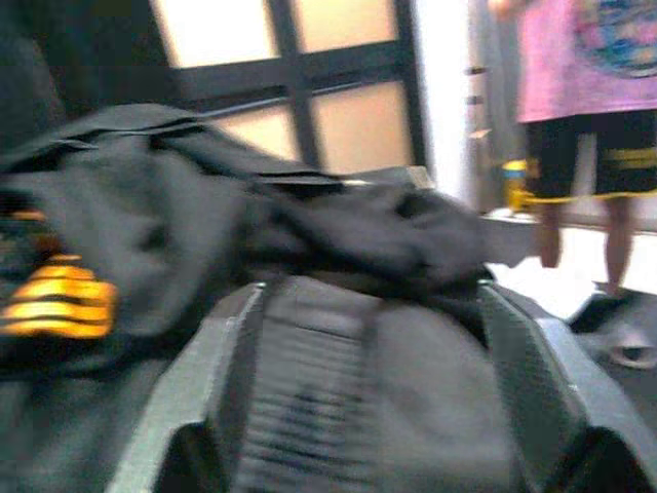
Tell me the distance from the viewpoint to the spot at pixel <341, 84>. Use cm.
92.3 cm
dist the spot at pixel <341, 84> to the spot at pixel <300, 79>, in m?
0.102 m
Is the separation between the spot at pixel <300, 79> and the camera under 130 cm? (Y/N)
Y
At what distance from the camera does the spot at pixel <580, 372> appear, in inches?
2.9 in
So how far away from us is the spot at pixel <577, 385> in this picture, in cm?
7.2 cm
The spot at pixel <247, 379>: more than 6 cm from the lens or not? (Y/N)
Y
